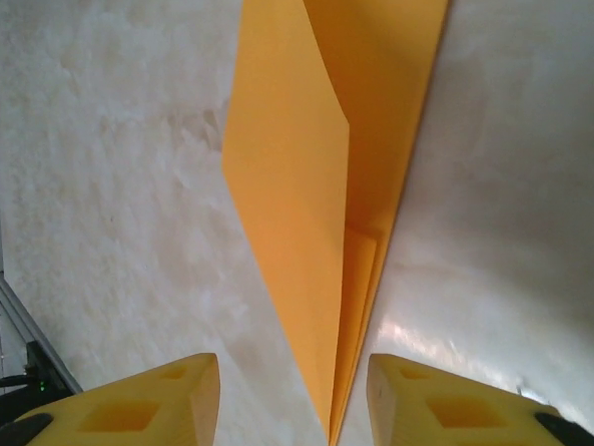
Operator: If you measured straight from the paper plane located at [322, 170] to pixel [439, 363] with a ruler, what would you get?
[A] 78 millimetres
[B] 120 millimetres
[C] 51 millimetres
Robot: A
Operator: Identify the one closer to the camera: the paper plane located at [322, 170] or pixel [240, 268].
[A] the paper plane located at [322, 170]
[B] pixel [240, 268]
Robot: A
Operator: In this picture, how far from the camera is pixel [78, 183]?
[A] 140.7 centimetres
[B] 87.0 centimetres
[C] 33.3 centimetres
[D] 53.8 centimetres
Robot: C
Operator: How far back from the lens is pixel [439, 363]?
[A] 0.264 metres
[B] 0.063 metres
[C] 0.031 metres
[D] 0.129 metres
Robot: D
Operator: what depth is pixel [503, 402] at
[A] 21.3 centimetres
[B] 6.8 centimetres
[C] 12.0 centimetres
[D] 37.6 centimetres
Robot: B
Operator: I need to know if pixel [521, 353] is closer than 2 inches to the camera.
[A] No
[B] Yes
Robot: A
